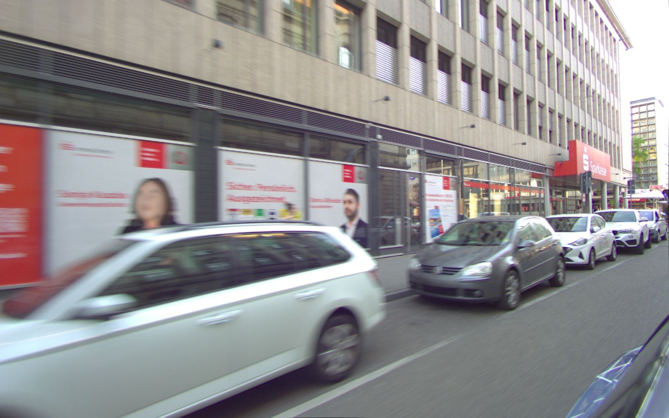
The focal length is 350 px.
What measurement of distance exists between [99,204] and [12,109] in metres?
3.43

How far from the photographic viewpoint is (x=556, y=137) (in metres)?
21.6

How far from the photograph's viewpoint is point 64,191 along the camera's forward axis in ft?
18.6

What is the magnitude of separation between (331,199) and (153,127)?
4908 millimetres

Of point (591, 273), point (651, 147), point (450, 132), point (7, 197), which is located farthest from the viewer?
point (651, 147)

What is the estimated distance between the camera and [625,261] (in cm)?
1015

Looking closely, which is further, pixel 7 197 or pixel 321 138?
pixel 321 138

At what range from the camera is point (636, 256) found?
11.1 meters

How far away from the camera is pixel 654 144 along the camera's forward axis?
52.4 m

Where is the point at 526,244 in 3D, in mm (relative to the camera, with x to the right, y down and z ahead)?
(3351, 649, 5896)

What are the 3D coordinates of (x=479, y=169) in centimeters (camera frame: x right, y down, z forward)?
(697, -161, 1615)

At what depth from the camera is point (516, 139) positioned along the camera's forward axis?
17.2 m

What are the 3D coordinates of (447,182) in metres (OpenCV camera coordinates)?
(4.46, -0.82, 13.14)

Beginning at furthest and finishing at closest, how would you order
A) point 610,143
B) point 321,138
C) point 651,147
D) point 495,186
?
point 651,147 > point 610,143 > point 495,186 > point 321,138

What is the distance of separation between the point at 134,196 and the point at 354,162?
18.8 ft

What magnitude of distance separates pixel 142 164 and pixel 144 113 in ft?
5.55

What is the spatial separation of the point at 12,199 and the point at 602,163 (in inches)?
1163

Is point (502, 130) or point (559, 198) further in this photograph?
point (559, 198)

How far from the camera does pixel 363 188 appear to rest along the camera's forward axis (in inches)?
402

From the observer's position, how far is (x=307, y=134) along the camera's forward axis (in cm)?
981

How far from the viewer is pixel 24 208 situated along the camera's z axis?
5.34 meters

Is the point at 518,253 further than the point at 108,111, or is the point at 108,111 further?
the point at 108,111

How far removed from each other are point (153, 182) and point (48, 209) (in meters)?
1.61
